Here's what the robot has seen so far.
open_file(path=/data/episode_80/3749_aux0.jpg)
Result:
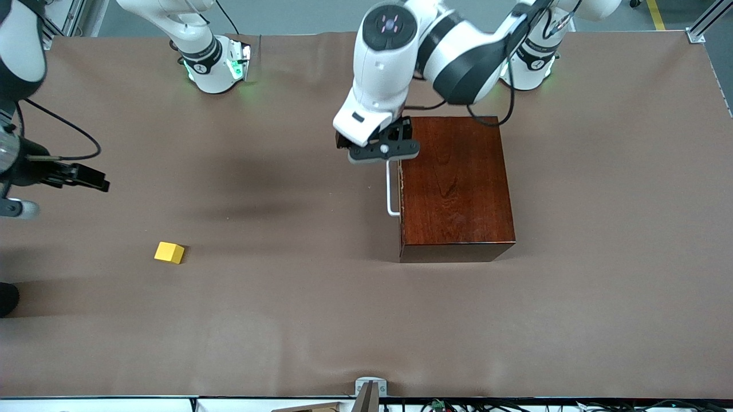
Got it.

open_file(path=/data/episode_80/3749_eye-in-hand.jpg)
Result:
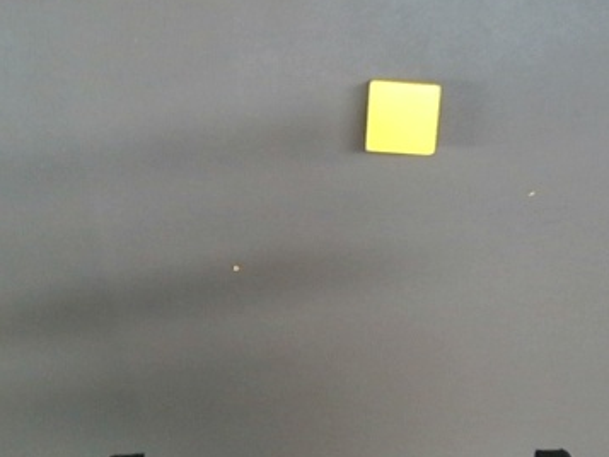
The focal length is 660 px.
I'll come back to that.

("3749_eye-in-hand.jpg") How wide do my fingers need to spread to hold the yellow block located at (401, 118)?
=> Approximately 5.0 cm
